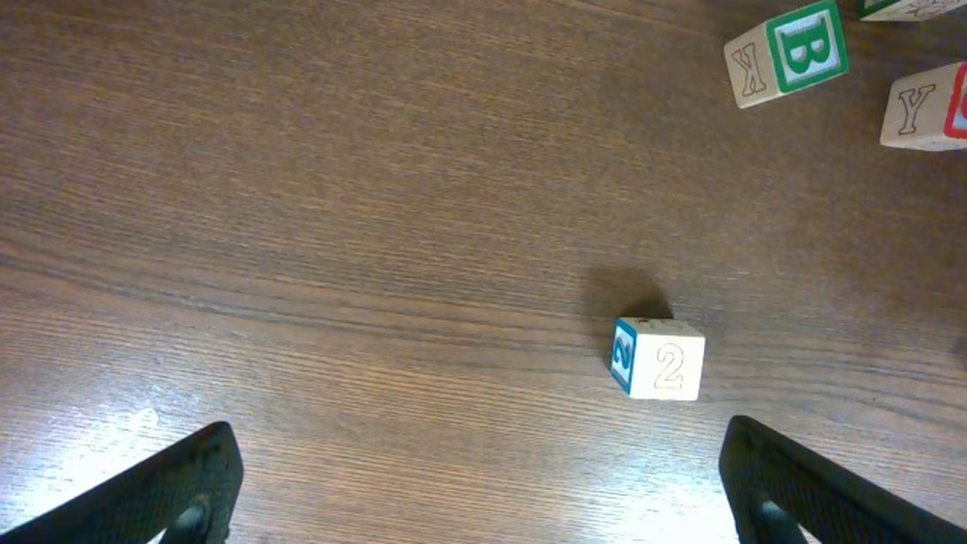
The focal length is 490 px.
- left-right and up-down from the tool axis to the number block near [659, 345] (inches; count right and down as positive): (3.0, 1.9)
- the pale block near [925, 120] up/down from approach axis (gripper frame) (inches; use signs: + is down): -1.6
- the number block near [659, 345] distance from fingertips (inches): 5.4
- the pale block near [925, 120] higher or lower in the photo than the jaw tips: higher
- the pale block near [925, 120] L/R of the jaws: right
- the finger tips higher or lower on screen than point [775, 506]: higher
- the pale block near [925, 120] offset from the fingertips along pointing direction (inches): 5.8
